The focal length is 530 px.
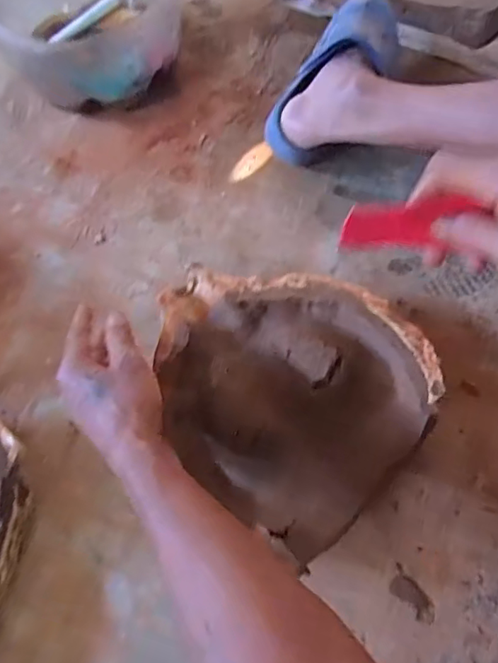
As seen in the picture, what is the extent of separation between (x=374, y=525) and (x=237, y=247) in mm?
338

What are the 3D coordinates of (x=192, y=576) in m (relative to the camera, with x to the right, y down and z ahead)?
(-0.031, 0.138, 0.307)

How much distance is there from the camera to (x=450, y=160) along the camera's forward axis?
34.0cm

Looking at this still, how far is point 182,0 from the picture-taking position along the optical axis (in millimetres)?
858

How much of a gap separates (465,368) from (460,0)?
50.7 centimetres

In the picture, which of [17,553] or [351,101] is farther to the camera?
[351,101]

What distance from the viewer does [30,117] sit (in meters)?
0.731

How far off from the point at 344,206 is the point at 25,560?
497 mm

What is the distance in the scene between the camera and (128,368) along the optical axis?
414 mm

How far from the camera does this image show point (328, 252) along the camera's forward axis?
0.606 m

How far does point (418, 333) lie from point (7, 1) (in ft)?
2.385

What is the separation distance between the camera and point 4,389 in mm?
579

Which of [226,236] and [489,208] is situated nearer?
[489,208]

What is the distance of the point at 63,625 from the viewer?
1.549 feet

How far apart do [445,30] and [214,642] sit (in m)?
0.777

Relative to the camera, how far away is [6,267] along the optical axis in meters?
0.636

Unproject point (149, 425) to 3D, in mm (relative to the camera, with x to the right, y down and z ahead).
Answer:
(-72, 68, 394)

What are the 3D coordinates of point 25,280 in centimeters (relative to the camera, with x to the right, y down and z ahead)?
(-25.6, -5.9, 62.7)

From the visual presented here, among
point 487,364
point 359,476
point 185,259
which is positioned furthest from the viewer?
point 185,259

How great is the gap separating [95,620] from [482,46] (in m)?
0.826

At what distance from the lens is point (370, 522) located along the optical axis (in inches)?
19.23

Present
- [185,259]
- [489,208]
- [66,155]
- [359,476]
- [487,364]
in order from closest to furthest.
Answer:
[489,208], [359,476], [487,364], [185,259], [66,155]

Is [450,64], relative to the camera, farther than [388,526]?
Yes
